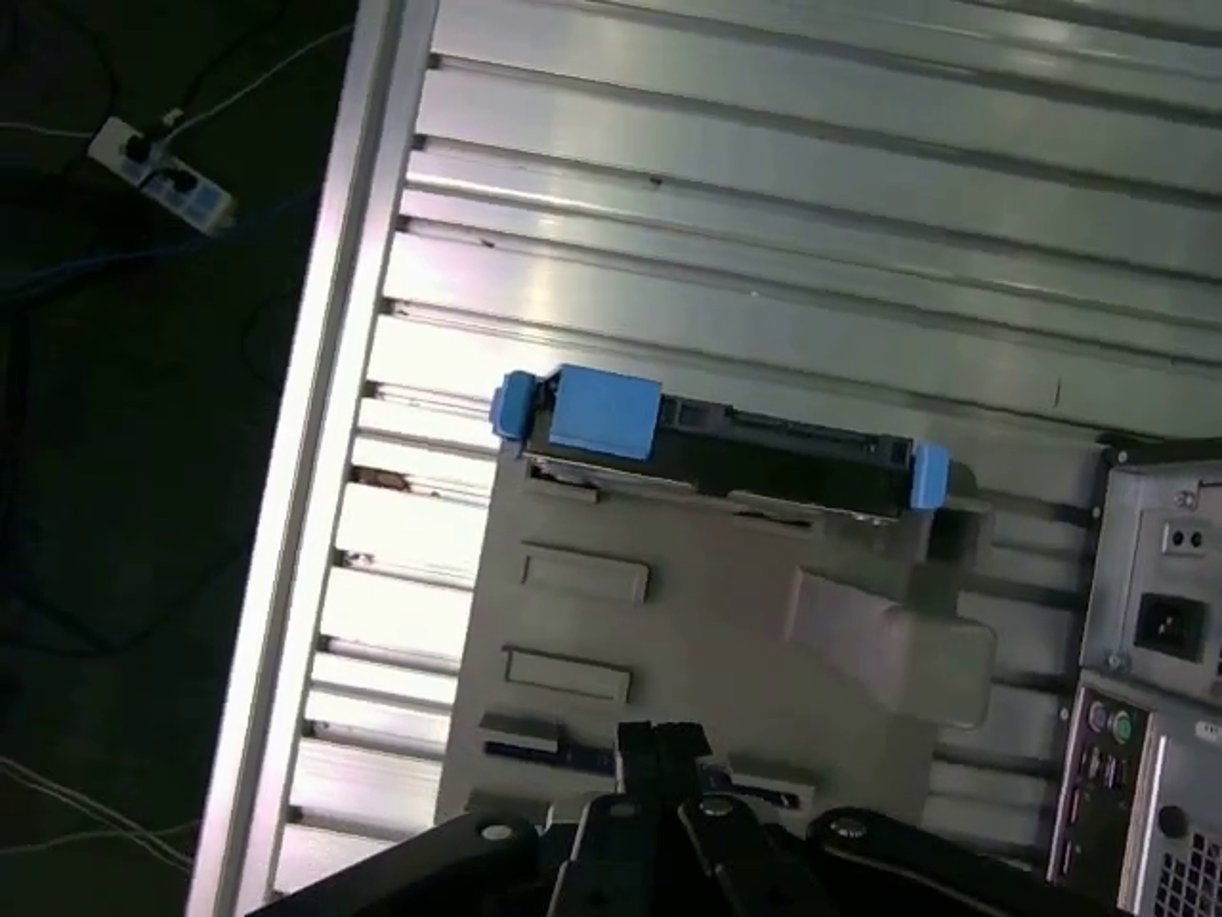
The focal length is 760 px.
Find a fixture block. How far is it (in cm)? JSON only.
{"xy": [726, 612], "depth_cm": 34.3}
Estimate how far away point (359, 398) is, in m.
0.356
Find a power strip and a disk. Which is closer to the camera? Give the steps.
Power strip: at (163, 170), depth: about 116.5 cm
Disk: at (726, 461), depth: about 19.9 cm
Depths: 19.9 < 116.5
Closer to the camera: disk
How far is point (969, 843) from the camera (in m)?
0.349
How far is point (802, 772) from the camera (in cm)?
34.1
